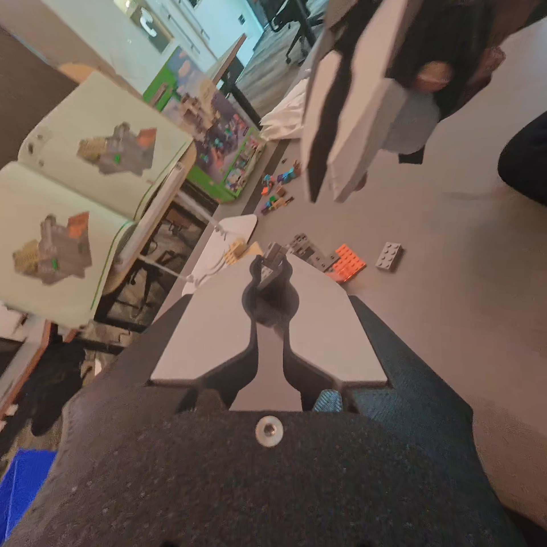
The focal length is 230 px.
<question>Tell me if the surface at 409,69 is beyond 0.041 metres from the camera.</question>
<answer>yes</answer>
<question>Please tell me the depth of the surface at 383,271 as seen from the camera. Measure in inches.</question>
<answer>10.4 inches</answer>
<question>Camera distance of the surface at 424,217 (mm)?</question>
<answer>262 millimetres</answer>
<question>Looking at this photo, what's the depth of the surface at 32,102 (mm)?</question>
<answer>347 millimetres</answer>
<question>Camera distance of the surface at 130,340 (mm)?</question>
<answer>2361 millimetres</answer>
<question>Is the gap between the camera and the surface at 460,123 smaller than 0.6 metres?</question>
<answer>yes</answer>
